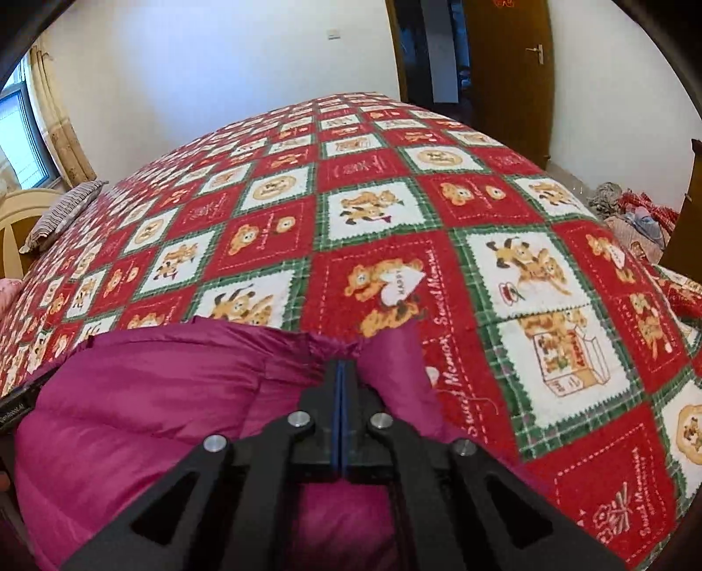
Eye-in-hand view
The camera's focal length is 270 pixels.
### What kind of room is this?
A bedroom

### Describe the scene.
A shiny magenta garment that looks like a puffer jacket lies on a bed, close to the black gripper. The bed has a red, white and green patchwork cover with teddy bear pictures. Behind it are pale walls, a curtained window on the left and an open brown door on the right.

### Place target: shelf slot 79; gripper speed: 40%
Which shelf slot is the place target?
Slot 79

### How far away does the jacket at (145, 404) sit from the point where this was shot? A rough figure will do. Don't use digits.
eleven centimetres

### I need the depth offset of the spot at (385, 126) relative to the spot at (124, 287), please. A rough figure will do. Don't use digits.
fifteen centimetres

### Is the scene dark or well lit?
Well lit

